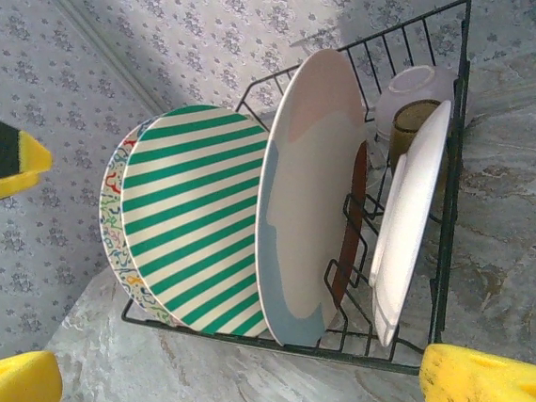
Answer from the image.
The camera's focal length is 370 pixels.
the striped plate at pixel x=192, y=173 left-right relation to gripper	Left
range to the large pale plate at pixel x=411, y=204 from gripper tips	6.6 inches
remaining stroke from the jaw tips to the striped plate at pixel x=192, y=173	11.5 inches
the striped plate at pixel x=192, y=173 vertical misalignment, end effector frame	Down by 1.6 inches
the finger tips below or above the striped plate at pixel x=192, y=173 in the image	Below
